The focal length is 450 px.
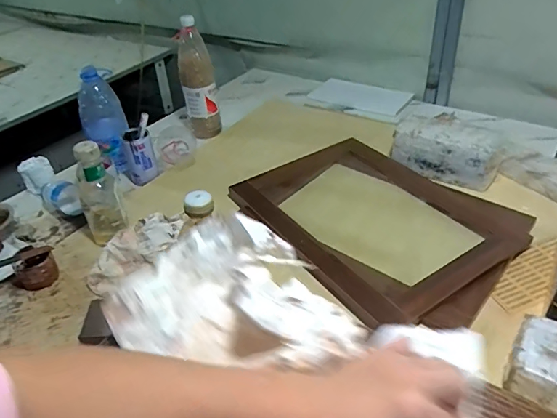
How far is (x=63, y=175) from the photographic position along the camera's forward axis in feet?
3.594

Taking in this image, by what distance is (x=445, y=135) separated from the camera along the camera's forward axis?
94.8 cm

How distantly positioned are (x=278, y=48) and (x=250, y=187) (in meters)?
0.858

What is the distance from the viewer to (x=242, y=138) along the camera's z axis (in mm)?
1173

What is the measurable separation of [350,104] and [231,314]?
1008 millimetres

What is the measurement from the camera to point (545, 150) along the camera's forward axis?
3.615ft

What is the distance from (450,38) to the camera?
1.207 meters

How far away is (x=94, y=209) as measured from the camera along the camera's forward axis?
829mm

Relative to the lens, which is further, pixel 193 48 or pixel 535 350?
pixel 193 48

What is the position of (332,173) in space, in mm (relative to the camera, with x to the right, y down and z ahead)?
(123, -80, 1019)

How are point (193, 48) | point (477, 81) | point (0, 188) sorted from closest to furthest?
point (193, 48)
point (477, 81)
point (0, 188)

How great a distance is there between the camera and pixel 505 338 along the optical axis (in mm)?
667

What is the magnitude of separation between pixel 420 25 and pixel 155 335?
1.285 meters

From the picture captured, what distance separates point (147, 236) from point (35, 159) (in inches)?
17.08

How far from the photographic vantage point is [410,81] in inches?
58.92

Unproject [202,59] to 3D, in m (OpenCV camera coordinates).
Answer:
(-0.185, -0.365, 1.108)

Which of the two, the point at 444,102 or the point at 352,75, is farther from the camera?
the point at 352,75

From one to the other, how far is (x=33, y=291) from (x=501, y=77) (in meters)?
1.247

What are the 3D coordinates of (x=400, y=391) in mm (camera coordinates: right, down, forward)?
(89, 134, 331)

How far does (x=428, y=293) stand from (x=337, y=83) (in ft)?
2.721

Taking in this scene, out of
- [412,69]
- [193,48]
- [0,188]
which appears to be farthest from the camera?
[0,188]

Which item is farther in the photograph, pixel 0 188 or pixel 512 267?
pixel 0 188

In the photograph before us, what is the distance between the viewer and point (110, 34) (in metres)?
1.842
